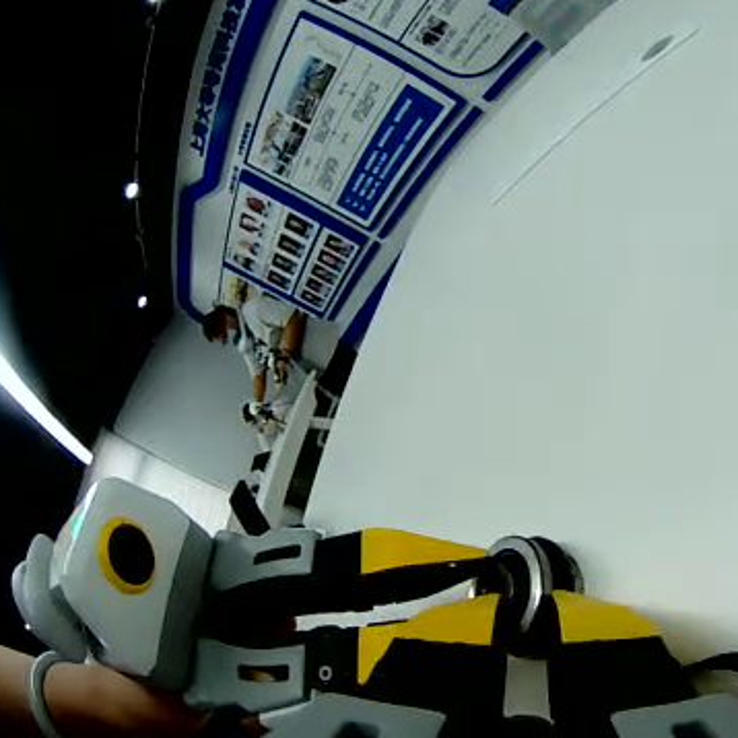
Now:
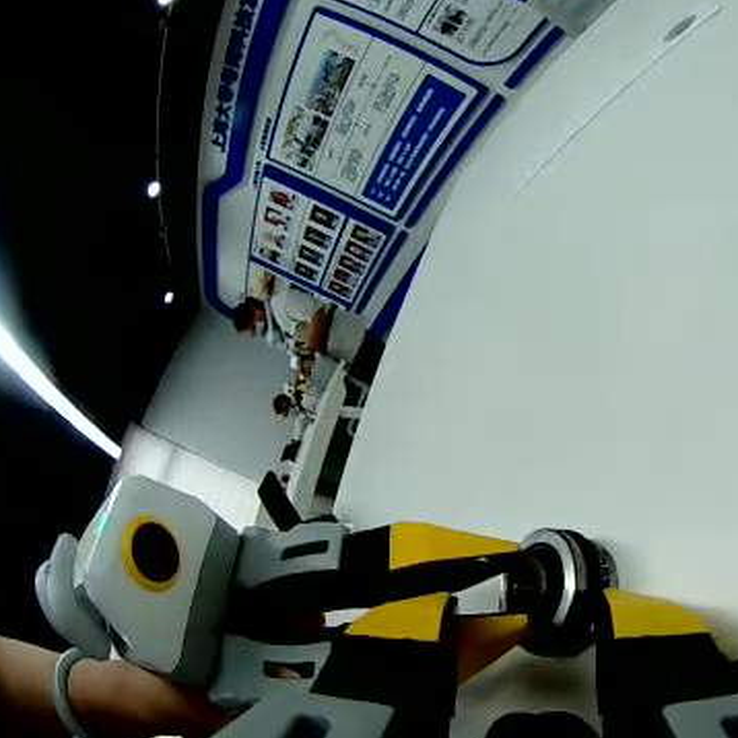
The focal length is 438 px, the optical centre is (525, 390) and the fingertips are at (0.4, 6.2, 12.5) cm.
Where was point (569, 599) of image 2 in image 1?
[535, 603]
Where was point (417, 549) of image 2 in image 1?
[388, 554]
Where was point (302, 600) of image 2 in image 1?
[274, 604]
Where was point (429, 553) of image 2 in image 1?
[400, 558]
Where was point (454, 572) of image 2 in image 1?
[424, 576]
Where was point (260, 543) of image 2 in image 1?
[233, 547]
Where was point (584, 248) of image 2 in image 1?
[556, 264]
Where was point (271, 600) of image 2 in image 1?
[244, 604]
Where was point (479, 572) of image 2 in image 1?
[448, 577]
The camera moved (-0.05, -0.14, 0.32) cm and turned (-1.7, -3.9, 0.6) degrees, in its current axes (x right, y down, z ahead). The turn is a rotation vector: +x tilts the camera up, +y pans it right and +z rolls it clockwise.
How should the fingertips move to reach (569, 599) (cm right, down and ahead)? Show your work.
In image 1: (535, 603)
Lens distortion: noticeable, but triangulation still works here
Without the rotation = (535, 603) rotated by (1.7, 3.9, -0.6) degrees = (567, 588)
Shift in y = 588 − 599 = -11 px
Pixels from centre = 588 − 390 = 198 px
Depth = (focal length × move down − pixels from centre × move ahead) ÷ shift = (438 × (-0.14) − 198 × 0.32) ÷ (-11) = (-61.32 − 63.36) ÷ (-11) = -124.68 ÷ (-11) = 11.3 cm
Right of the camera ≈ 1.2 cm
Down from the camera ≈ 5.8 cm
From the fingertips = (right, down, depth) − fingertips = (1.2, 5.8, 11.3) − (0.4, 6.2, 12.5) = (0.8, -0.4, -1.2) cm
Is that point where the fingertips would close? yes
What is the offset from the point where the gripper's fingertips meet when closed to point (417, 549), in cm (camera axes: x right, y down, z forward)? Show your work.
In image 1: (388, 554)
Lens distortion: too large to triangulate
Estimated depth ≈ 14.6 cm
Right of the camera ≈ -3.9 cm
Down from the camera ≈ 5.7 cm
From the fingertips = (right, down, depth) − fingertips = (-3.9, 5.7, 14.6) − (0.4, 6.2, 12.5) = (-4.3, -0.5, 2.1) cm
Is that point where the fingertips would close? no
